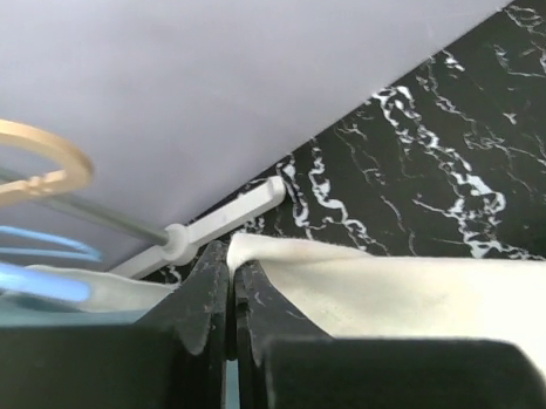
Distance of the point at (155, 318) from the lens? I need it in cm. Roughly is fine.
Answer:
Around 8 cm
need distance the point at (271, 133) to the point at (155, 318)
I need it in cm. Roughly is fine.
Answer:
Around 53 cm
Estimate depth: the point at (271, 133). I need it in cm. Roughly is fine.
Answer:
Around 60 cm
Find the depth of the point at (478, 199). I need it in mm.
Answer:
Around 497 mm
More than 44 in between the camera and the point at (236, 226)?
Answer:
No
